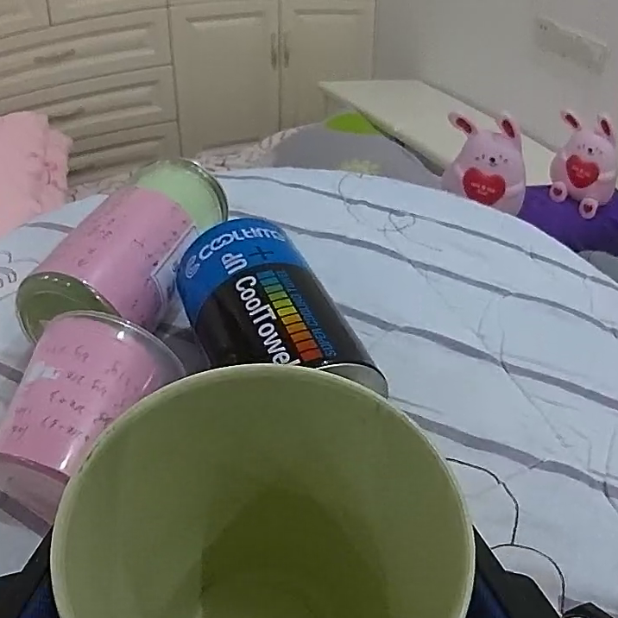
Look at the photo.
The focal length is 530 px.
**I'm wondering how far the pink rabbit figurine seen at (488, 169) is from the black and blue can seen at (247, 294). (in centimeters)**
My estimate is 53.0 cm.

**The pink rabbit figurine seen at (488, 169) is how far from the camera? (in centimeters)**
Looks like 58.6 cm.

